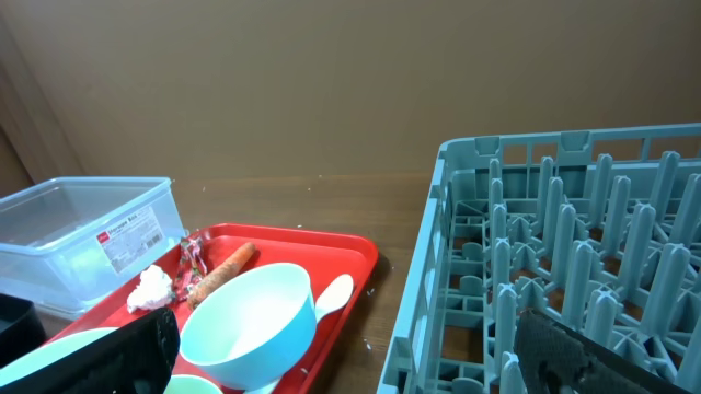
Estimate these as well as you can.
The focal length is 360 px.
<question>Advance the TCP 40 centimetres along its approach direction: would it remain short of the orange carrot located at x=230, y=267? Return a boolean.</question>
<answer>false</answer>
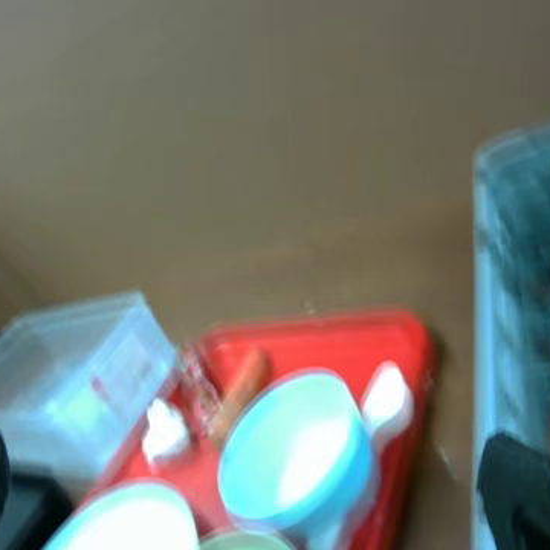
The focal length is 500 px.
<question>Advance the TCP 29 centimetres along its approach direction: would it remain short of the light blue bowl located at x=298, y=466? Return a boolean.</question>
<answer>false</answer>
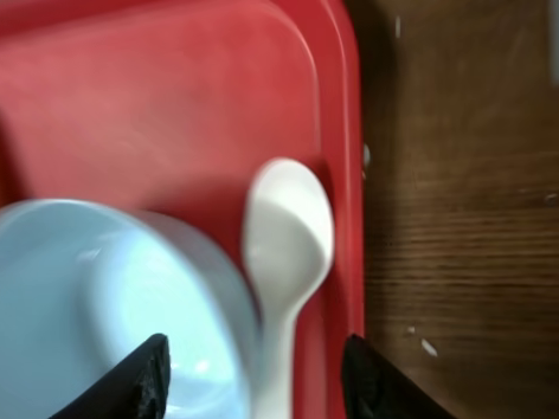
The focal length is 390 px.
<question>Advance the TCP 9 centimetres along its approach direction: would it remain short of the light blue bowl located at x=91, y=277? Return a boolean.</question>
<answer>false</answer>
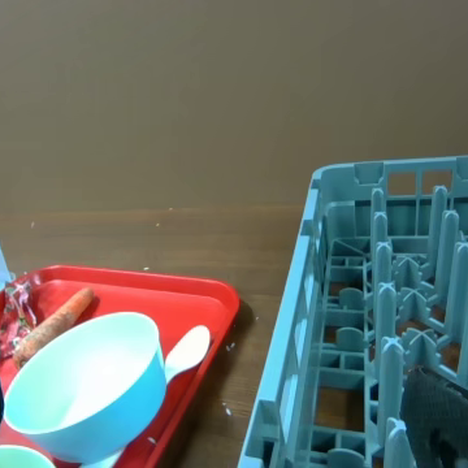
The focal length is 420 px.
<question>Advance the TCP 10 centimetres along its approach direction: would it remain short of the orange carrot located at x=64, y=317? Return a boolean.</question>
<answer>true</answer>
